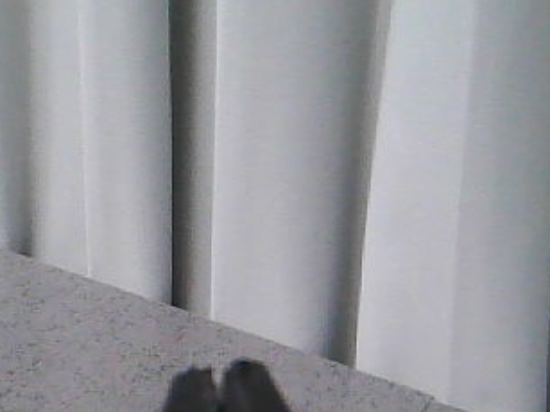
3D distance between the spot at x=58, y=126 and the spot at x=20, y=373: 225 mm
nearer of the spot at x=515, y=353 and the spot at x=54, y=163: the spot at x=515, y=353
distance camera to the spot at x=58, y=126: 710 mm
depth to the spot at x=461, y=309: 563 mm
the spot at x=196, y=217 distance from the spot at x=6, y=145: 184 mm
